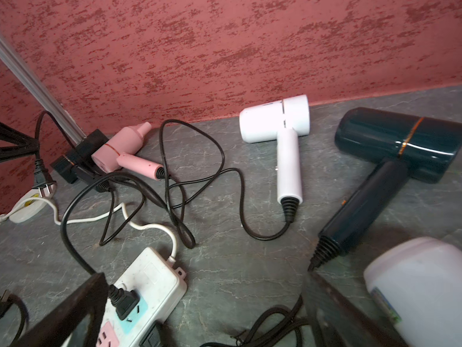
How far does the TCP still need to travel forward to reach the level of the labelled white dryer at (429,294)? 2.7 centimetres from the fingertips.
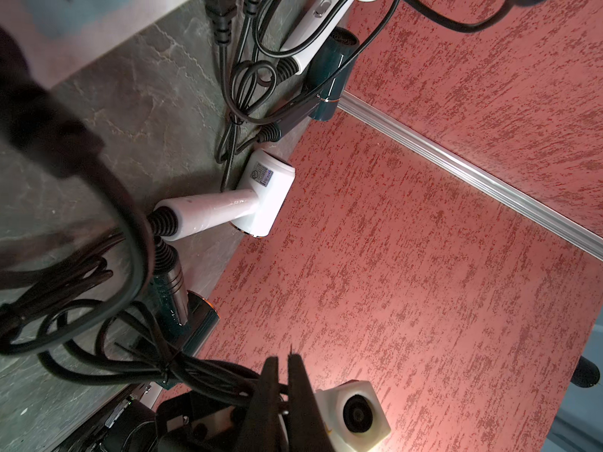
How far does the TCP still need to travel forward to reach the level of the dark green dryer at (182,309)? 17.1 centimetres from the fingertips.
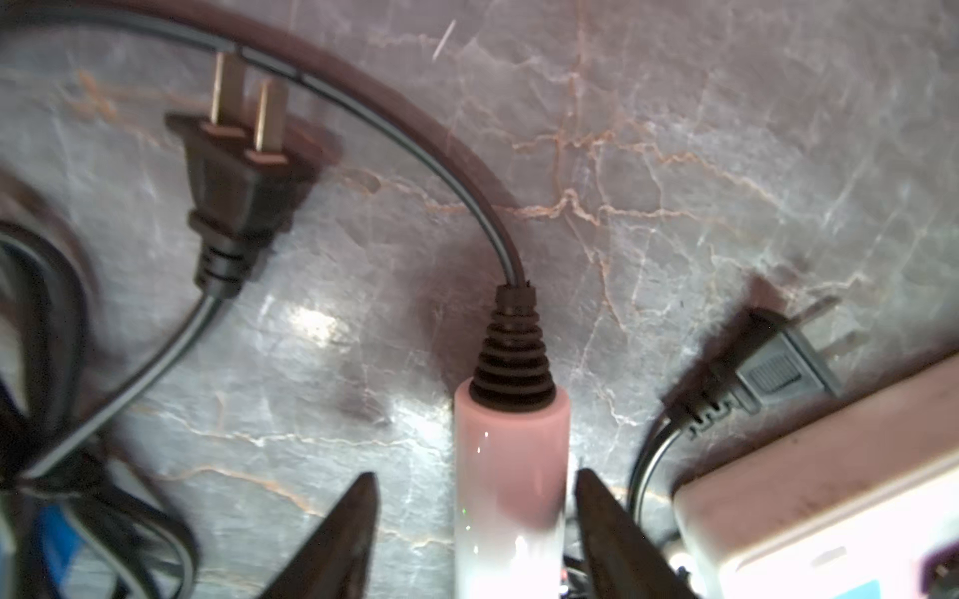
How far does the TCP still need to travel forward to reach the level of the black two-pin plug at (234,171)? 1.8 centimetres from the fingertips.
